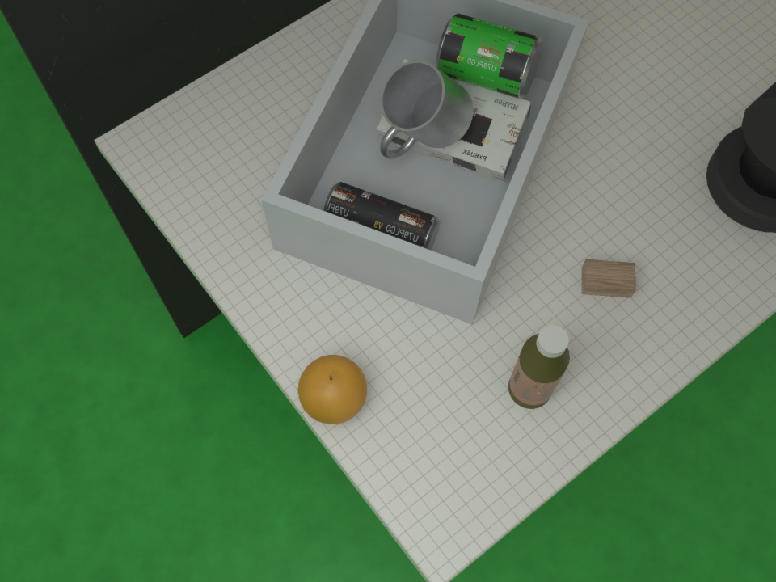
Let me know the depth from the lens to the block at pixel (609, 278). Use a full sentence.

The distance from the camera to the block at pixel (609, 278) is 1.064 m.

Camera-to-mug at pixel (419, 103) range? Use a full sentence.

The photo places the mug at pixel (419, 103) at a depth of 1.095 m.

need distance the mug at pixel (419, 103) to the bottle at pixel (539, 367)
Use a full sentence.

The segment joining the mug at pixel (419, 103) and the bottle at pixel (539, 367) has a length of 0.372 m.

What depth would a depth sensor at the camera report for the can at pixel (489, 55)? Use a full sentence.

The can at pixel (489, 55) appears at a camera distance of 1.040 m.

